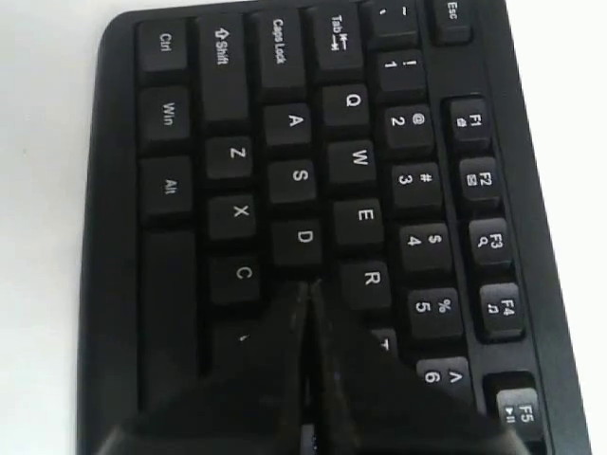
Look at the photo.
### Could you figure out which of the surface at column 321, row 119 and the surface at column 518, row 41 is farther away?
the surface at column 518, row 41

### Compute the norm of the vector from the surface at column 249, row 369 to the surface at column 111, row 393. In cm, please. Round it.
8cm

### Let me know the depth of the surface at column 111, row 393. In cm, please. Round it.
13cm

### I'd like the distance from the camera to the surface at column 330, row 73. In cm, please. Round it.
15cm

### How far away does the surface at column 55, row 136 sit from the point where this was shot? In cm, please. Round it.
17cm

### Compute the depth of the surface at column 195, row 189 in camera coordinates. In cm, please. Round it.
14cm

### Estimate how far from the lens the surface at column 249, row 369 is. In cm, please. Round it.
7cm

